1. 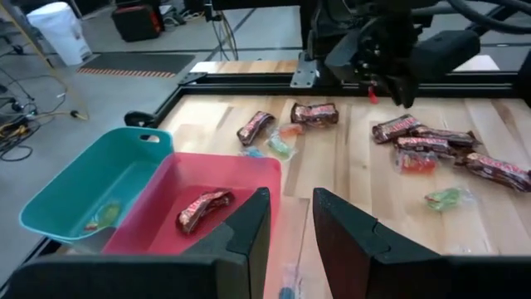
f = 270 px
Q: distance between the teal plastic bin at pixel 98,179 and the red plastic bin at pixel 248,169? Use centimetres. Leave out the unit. 26.4
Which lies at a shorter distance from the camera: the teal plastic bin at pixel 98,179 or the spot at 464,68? teal plastic bin at pixel 98,179
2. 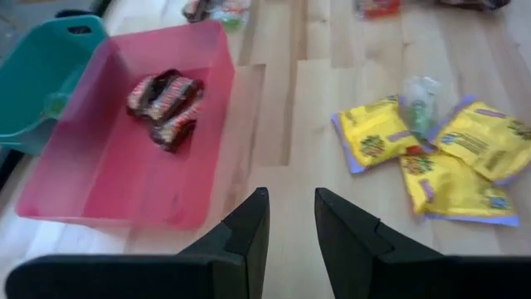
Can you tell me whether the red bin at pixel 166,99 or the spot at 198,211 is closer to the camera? spot at 198,211
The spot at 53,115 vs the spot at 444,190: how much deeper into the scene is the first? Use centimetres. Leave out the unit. 18.0
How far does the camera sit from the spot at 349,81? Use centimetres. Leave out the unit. 32.6
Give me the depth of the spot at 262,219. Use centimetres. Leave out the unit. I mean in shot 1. 7.7
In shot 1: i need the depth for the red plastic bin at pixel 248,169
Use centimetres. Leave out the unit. 40.6
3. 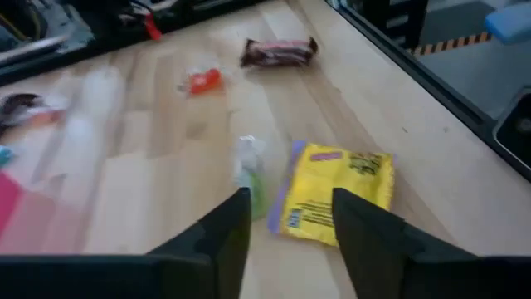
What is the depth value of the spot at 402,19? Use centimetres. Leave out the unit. 53.4
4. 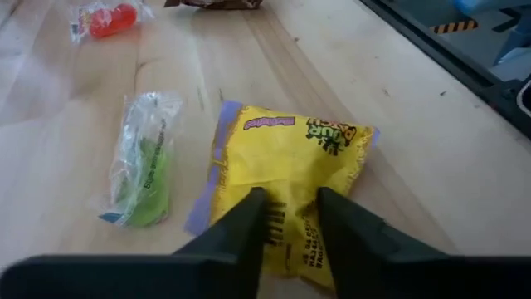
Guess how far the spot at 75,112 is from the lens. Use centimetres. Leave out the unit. 16.9
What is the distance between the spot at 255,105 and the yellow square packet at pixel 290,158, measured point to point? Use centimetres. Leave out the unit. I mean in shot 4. 6.0
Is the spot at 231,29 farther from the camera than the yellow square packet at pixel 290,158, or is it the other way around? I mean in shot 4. spot at 231,29
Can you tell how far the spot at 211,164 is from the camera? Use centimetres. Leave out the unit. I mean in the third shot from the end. 29.9
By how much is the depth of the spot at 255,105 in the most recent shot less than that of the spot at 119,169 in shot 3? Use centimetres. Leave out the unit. 10.7
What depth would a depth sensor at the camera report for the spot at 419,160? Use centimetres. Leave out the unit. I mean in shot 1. 40.9
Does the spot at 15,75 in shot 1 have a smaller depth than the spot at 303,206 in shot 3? No.
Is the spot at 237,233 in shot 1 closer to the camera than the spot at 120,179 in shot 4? Yes.
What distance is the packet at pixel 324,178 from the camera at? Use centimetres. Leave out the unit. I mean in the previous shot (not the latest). 18.9
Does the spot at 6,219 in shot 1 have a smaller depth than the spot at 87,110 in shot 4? No.
